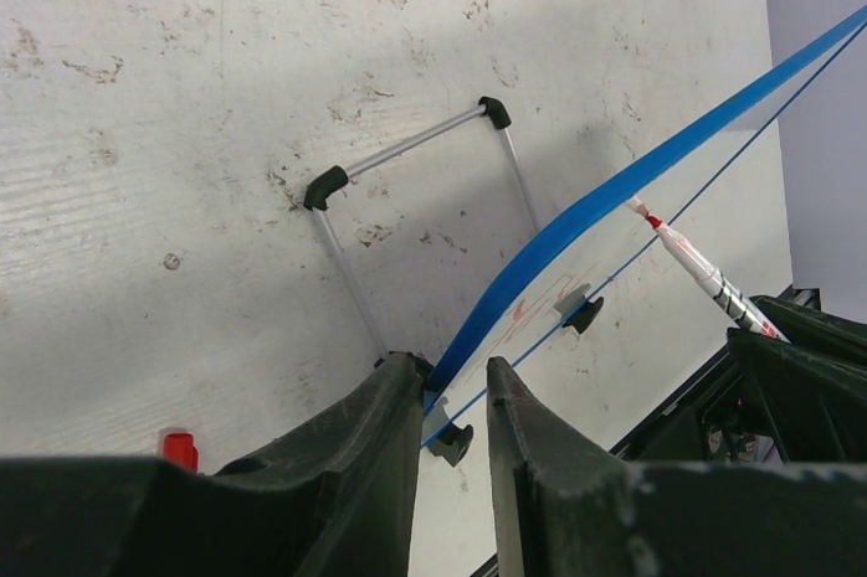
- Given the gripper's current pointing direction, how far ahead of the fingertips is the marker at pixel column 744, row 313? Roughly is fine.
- 54 millimeters
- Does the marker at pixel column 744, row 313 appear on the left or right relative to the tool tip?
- Right
